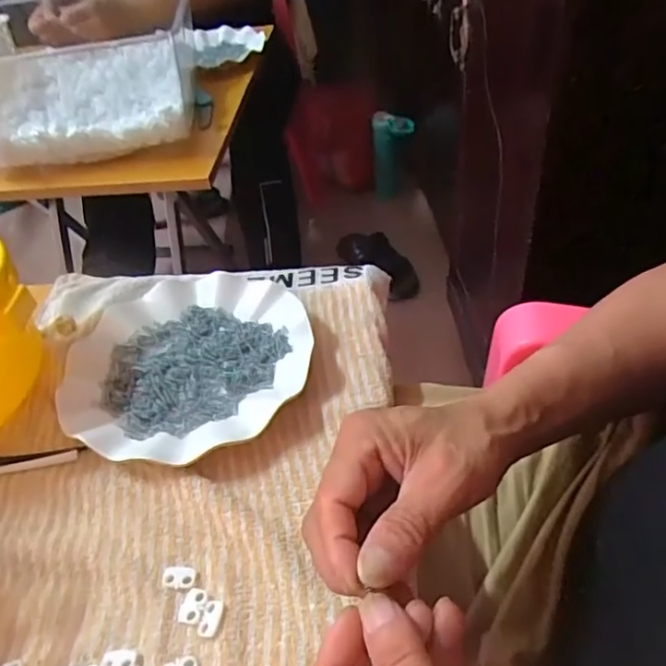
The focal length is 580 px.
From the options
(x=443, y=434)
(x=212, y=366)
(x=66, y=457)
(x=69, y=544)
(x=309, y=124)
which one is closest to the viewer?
(x=443, y=434)

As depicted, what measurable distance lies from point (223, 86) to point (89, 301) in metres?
0.51

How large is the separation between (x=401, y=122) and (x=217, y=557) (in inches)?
51.66

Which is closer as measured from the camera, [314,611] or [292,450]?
[314,611]

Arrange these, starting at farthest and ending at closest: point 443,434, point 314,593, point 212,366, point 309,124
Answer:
1. point 309,124
2. point 212,366
3. point 314,593
4. point 443,434

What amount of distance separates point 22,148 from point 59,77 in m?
0.20

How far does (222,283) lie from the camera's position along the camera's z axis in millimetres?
498

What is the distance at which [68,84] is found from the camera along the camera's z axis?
82.8 centimetres

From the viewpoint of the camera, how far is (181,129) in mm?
723

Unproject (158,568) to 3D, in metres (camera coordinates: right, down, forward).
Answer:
(-0.101, 0.136, 0.333)

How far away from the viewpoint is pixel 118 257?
1.24 m

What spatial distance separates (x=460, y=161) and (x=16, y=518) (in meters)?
1.14

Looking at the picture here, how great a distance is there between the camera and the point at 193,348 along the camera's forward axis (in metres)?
0.45

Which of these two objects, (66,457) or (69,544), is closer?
(69,544)

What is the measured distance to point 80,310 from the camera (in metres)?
0.51

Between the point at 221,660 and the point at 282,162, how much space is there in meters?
1.14

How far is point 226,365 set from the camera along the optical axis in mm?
436

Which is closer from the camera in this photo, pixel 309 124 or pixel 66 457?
pixel 66 457

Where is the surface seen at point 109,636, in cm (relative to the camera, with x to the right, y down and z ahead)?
(-12.1, 16.5, 31.4)

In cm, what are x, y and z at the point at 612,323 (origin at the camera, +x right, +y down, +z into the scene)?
(17.6, -0.6, 36.3)

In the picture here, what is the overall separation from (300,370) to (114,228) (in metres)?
0.93

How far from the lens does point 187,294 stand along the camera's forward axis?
0.49 metres

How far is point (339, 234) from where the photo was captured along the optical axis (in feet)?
4.67
